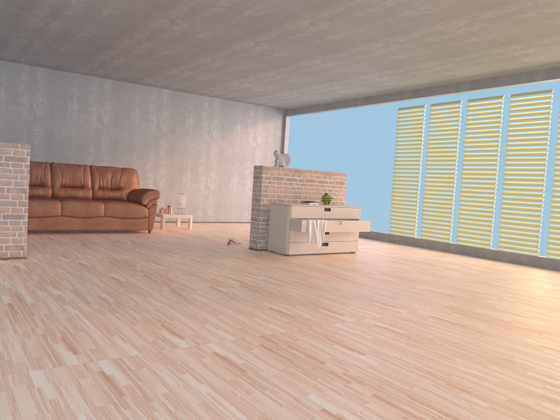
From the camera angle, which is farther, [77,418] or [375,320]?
[375,320]

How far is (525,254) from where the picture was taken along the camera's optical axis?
620 centimetres

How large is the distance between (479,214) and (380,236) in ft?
6.00

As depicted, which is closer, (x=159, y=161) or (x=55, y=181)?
(x=55, y=181)

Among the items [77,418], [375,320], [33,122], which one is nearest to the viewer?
[77,418]

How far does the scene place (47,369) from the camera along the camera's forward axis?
6.62ft

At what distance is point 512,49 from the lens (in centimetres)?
532

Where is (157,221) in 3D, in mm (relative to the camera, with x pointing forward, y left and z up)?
(9040, 2289, -219)

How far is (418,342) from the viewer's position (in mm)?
2703

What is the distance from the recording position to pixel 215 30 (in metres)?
5.31

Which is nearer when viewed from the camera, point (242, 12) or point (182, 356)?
point (182, 356)

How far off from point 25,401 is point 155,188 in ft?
24.5

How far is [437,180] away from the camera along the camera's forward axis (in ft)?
24.1

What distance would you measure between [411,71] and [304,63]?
4.79 ft

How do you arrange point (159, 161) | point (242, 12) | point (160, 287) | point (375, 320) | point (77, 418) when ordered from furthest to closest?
point (159, 161) > point (242, 12) > point (160, 287) > point (375, 320) > point (77, 418)

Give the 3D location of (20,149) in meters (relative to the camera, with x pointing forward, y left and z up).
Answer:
(4.41, 2.36, 0.55)

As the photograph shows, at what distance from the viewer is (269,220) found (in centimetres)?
599

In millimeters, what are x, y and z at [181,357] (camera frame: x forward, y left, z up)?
(2242, 454, -684)

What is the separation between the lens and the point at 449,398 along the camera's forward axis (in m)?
1.98

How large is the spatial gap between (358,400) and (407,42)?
14.5 feet

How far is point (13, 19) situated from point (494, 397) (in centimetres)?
582

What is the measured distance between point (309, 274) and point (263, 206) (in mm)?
1633

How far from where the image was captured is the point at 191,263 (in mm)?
4822
